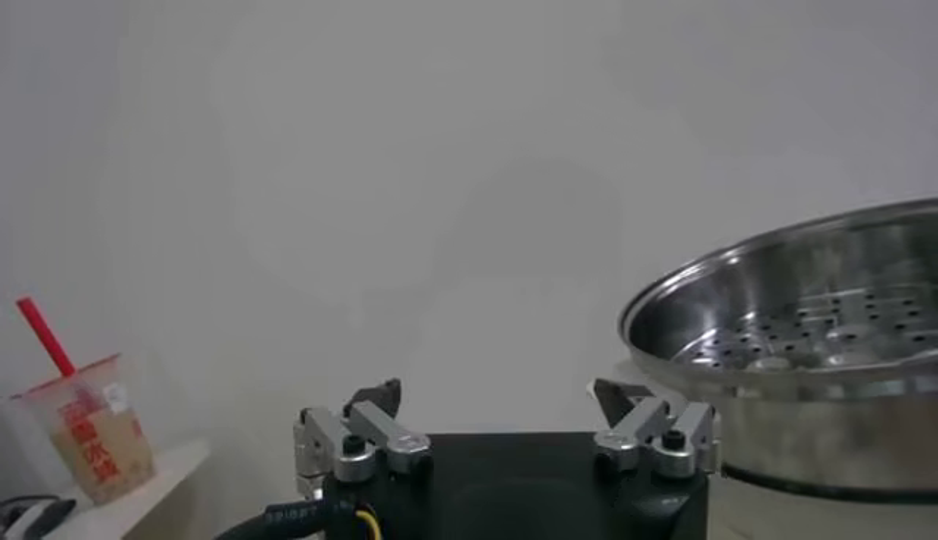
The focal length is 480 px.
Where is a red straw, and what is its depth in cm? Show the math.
Location: (27, 305)
Edges: (21, 297), (70, 374)
Size in the image = √((70 − 21)² + (374 − 297)²) = 91 px
Real size ≈ 9.1 cm
Distance = focal length × real size / size in the image = 480 × 9.1 / 91 = 48.0 cm
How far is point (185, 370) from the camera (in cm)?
62.6
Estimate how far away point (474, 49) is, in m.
0.581
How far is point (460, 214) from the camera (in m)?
0.611
